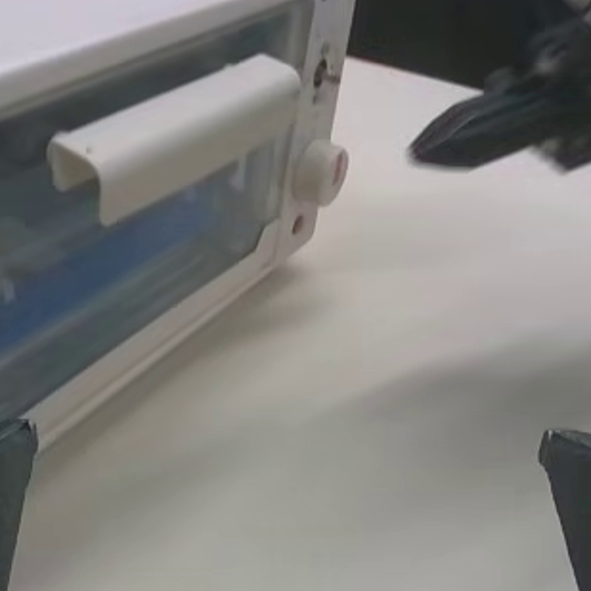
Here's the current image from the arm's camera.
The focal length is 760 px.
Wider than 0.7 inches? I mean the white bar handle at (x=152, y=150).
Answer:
yep
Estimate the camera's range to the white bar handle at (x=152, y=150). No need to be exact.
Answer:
25 centimetres
